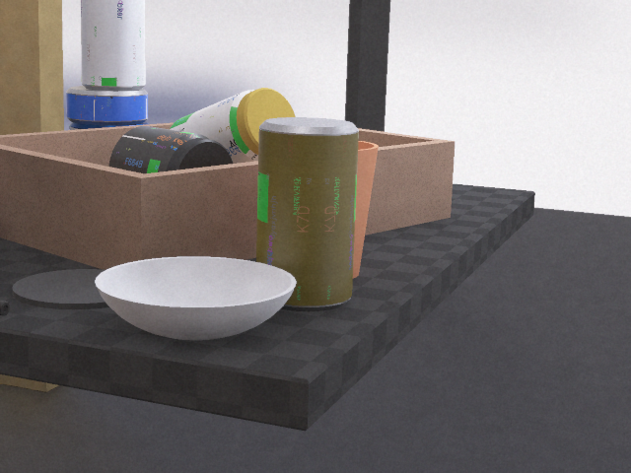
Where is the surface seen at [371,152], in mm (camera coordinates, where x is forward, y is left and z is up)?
(761, -40, 61)

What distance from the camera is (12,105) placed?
242.6 centimetres

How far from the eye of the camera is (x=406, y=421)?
2450 millimetres

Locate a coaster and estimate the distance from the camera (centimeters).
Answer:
(61, 290), 71.2 centimeters

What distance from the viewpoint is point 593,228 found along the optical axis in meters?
4.767

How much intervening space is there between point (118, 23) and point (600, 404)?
6.171 ft

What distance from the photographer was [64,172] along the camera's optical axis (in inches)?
31.63

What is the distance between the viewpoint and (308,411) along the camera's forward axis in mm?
571

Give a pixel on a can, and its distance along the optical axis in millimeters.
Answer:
(309, 207), 677 millimeters

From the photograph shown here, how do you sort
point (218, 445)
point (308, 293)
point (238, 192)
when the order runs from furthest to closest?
point (218, 445) > point (238, 192) > point (308, 293)

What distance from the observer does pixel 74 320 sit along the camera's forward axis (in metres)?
0.659

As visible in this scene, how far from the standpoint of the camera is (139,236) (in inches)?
29.56

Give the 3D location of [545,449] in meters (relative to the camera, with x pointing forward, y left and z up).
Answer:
(2.316, -0.505, -0.469)

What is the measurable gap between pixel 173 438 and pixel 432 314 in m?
1.230

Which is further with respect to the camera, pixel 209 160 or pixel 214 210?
pixel 209 160

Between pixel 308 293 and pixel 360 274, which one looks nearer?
pixel 308 293

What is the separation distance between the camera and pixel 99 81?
3.562 ft

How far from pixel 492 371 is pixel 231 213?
6.917 feet

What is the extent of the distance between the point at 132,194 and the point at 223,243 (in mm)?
92
